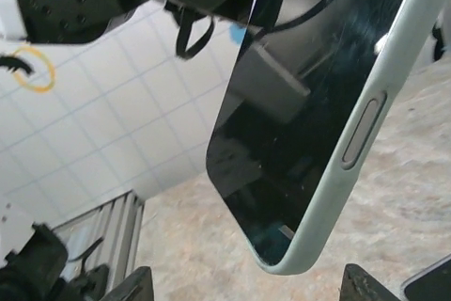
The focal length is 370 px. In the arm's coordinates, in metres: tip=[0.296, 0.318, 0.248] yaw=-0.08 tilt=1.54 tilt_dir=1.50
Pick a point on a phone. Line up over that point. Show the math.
Phone: pixel (346, 8)
Where the gripper would land: below the picture
Error right in the picture ≈ 0.048 m
Error up in the picture ≈ 0.033 m
Picture right, in the arm's axes = (cos(yaw), sin(yaw)) = (cos(-0.08), sin(-0.08)) = (0.997, -0.080)
Picture up, in the arm's axes = (-sin(yaw), cos(yaw)) = (0.080, 0.997)
Move = error right · picture right + error up · picture up = 0.048 · (0.997, -0.080) + 0.033 · (0.080, 0.997) = (0.050, 0.029) m
New position = tip + move = (0.296, 0.318) + (0.050, 0.029) = (0.346, 0.347) m
Distance to move = √(0.050² + 0.029²) = 0.058 m
Already lined up (within 0.02 m)? 0.058 ≥ 0.02, so no
